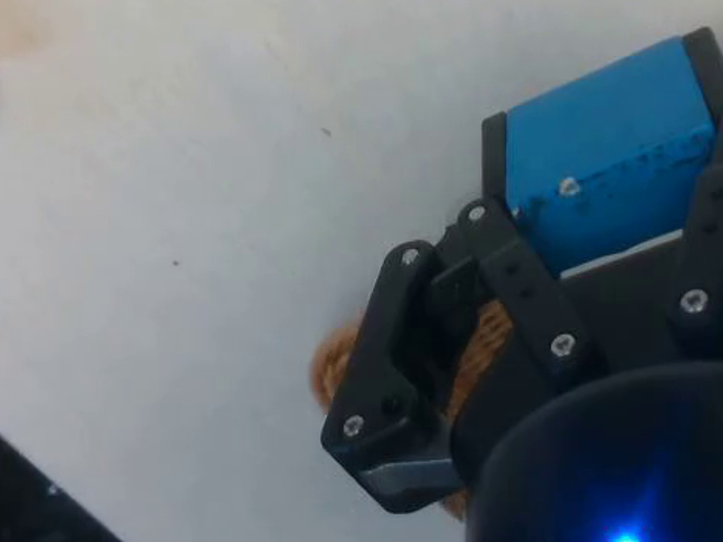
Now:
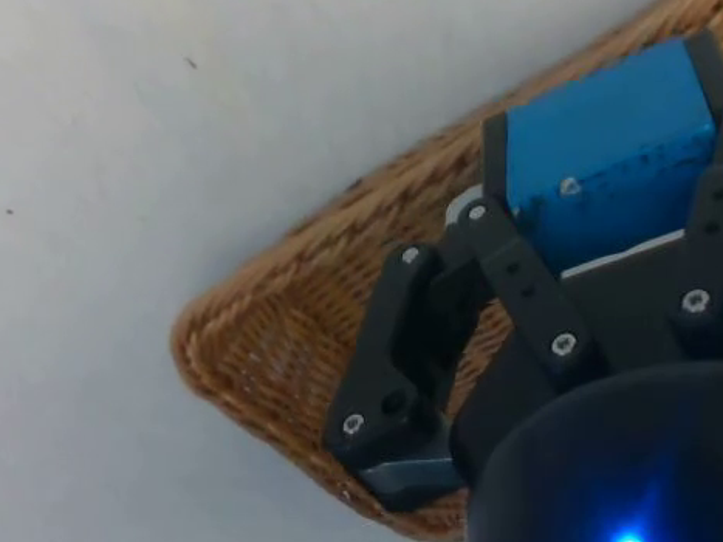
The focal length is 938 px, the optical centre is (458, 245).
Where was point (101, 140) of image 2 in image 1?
[250, 195]
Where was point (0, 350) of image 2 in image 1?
[163, 381]
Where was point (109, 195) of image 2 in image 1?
[255, 243]
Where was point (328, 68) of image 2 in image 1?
[442, 128]
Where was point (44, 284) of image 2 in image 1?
[200, 321]
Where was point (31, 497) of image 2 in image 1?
[185, 516]
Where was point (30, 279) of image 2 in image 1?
[189, 317]
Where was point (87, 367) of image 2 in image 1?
[235, 396]
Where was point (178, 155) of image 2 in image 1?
[314, 207]
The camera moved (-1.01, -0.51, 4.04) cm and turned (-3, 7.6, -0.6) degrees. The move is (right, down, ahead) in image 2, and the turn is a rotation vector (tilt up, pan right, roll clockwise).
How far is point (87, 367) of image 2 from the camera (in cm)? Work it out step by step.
Same point in image 1: (235, 396)
Lens distortion: small
Without the rotation = (235, 396) rotated by (3, -7.6, 0.6) degrees = (99, 348)
Parallax in y = 348 - 367 = -19 px
Pixels from centre = 348 - 245 = 103 px
Depth = (focal length × move down - pixels from centre × move ahead) / parallax = (938 × (-0.51) - 103 × 4.04) / (-19) = (-478.38 - 416.12) / (-19) = -894.5 / (-19) = 47.1 cm
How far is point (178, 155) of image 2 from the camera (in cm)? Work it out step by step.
Same point in image 1: (314, 207)
Lens distortion: small
Without the rotation = (314, 207) rotated by (3, -7.6, 0.6) degrees = (183, 153)
Parallax in x = 183 - 178 = 5 px, too small to triangulate
Estimated depth ≈ 39.1 cm
